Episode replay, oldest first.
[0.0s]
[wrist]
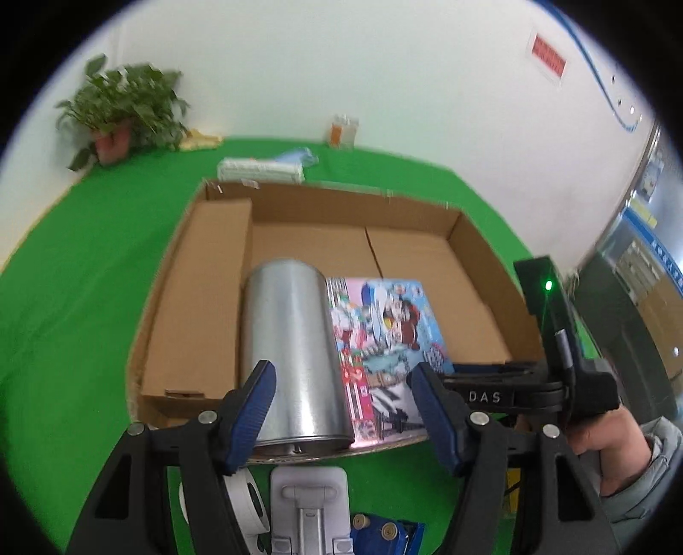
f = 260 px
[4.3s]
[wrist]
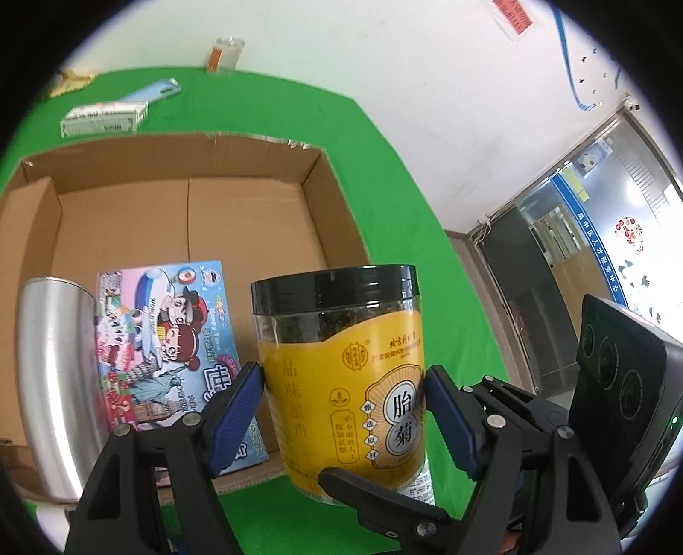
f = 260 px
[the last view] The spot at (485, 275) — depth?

196.3cm

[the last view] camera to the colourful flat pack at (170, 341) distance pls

18.6cm

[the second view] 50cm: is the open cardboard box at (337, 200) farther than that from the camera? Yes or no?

no

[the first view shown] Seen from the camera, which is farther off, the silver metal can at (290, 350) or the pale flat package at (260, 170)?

the pale flat package

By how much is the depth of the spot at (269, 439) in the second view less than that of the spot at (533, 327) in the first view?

7.5cm

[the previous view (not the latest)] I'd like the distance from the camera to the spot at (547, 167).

83.7cm

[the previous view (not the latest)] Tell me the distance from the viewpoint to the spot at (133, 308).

24.9cm

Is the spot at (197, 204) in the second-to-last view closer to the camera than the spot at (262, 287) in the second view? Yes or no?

no

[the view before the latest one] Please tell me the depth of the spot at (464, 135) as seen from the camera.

76.7cm

